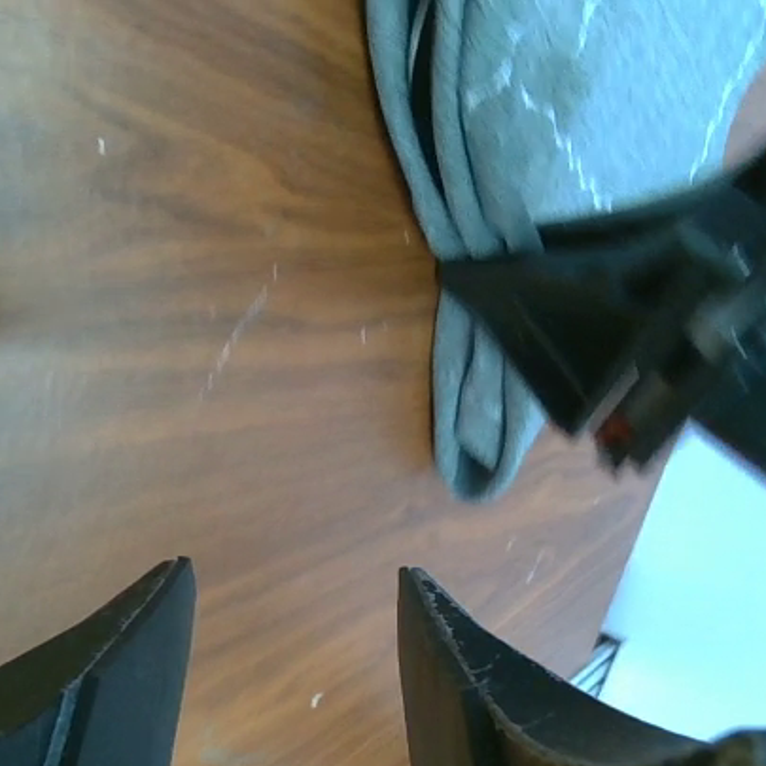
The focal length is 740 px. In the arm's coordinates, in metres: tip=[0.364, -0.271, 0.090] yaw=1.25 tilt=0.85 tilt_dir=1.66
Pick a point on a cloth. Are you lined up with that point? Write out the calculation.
Cloth: at (589, 104)
Where the gripper would land if lowered straight down: (84, 443)
Offset right in the picture: about 0.246 m
Offset up in the picture: about 0.068 m
Picture right, in the arm's axes = (cos(yaw), sin(yaw)) = (cos(1.25), sin(1.25)) = (0.315, 0.949)
Picture up, in the arm's axes = (-sin(yaw), cos(yaw)) = (-0.949, 0.315)
Move = offset right * picture right + offset up * picture up = 0.246 * (0.315, 0.949) + 0.068 * (-0.949, 0.315) = (0.013, 0.255) m
Goal = tip + move = (0.364, -0.271) + (0.013, 0.255) = (0.377, -0.016) m
Distance to move = sqrt(0.013^2 + 0.255^2) = 0.255 m
Lined up (within 0.02 m)? 0.255 >= 0.02, so no
